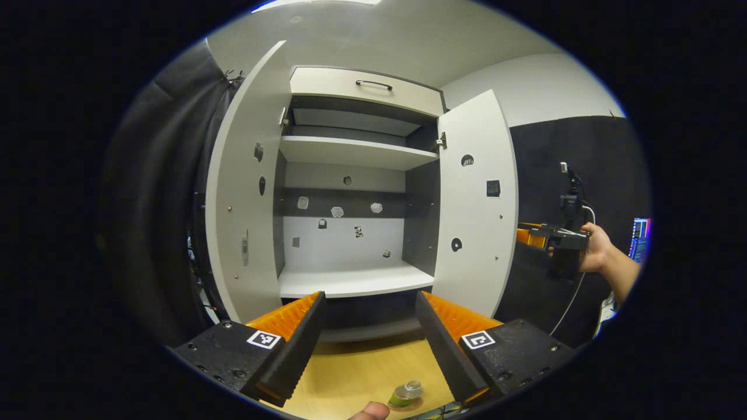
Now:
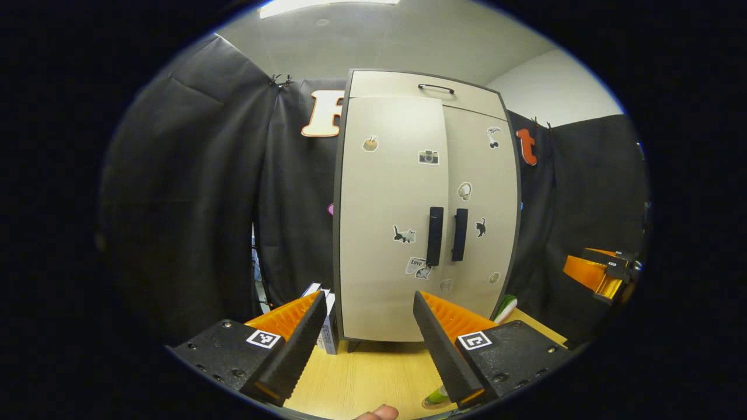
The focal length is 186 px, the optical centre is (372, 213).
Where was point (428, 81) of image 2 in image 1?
[368, 78]
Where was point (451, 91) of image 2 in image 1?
[390, 88]
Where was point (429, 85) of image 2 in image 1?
[367, 81]
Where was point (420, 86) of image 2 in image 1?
[357, 82]
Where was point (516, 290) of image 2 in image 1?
hidden
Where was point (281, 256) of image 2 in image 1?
hidden
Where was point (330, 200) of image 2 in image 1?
hidden
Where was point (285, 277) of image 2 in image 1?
hidden
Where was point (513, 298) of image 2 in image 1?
hidden
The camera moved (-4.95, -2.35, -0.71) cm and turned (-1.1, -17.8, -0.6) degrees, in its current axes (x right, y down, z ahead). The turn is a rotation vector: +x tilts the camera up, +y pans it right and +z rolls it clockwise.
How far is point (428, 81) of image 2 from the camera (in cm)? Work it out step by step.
In image 1: (368, 78)
Lens distortion: too large to triangulate
Estimated depth ≈ 41.4 cm
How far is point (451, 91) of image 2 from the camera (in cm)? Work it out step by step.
In image 1: (390, 88)
Lens distortion: too large to triangulate
Estimated depth ≈ 40.7 cm
